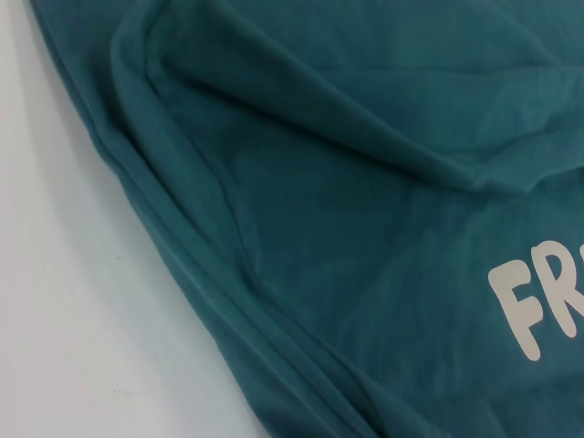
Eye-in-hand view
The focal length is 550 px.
How far off is the shirt at (302, 228) from whoever took this picture in centimetres? Answer: 24.2
Any idea how far point (220, 92) is from point (57, 210) in centimetres? Answer: 8.9
